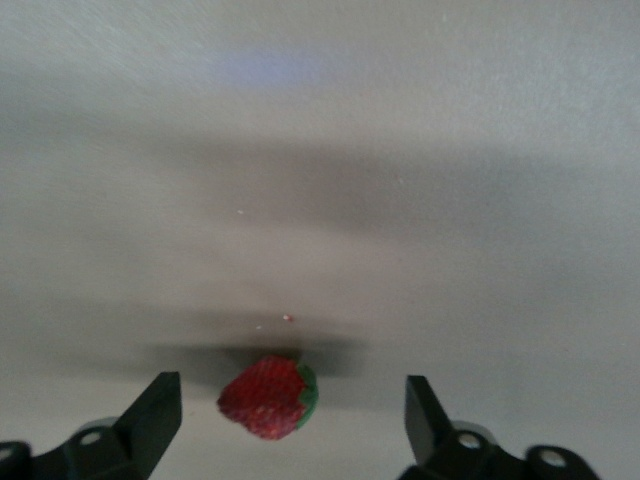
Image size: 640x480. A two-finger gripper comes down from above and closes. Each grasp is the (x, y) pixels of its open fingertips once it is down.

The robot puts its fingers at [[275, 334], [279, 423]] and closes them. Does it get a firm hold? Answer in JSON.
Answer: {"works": true}

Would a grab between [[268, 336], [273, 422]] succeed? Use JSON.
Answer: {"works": true}

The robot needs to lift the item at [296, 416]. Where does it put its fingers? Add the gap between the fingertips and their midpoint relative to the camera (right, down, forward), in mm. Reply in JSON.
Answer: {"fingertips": [[187, 384], [352, 378]], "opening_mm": 69, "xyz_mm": [-22, 59, 163]}

